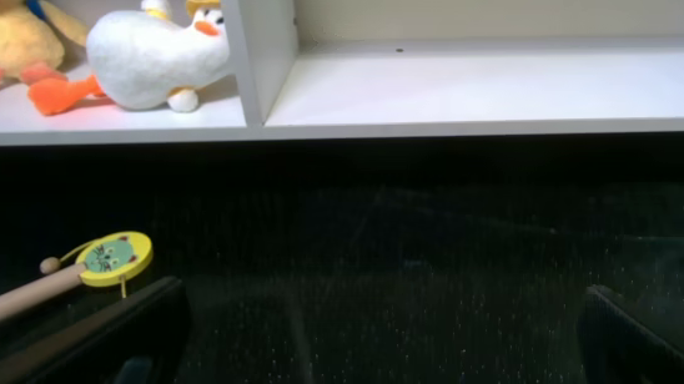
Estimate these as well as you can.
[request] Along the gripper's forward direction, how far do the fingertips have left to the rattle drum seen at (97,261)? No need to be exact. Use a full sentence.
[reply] Measured along the approach axis, the fingertips are short of the rattle drum seen at (97,261) by 0.15 m.
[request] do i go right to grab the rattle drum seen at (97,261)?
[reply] nope
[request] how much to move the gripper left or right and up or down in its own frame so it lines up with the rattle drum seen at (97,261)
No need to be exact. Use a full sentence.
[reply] The in-plane displacement from the gripper axis to the rattle drum seen at (97,261) amounts to 0.21 m left and 0.13 m down.
